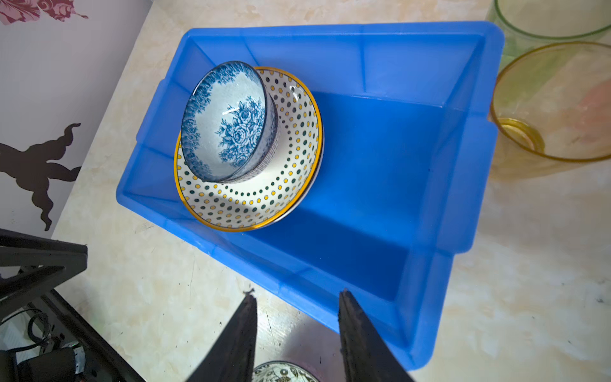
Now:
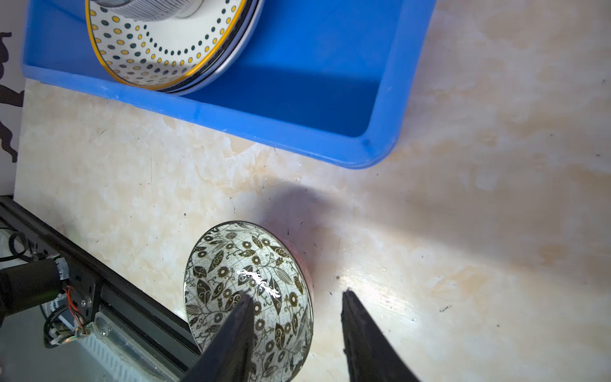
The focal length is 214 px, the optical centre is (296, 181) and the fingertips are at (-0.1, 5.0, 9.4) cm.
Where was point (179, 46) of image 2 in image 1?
[247, 189]
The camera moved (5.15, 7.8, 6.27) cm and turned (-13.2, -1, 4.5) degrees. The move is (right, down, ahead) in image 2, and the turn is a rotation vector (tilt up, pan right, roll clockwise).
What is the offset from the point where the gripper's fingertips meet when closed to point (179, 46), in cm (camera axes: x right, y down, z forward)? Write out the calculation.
In image 1: (247, 189)
Lens distortion: small, but non-square pixels can throw off triangulation
Depth by eye ≈ 21.6 cm
Right of the camera ≈ -11.8 cm
Down from the camera ≈ -12.7 cm
Offset = (right, down, depth) − fingertips = (-11.8, -12.7, 21.6) − (-0.1, 5.0, 9.4) = (-11.7, -17.7, 12.2) cm
Is that point where the fingertips would close? no
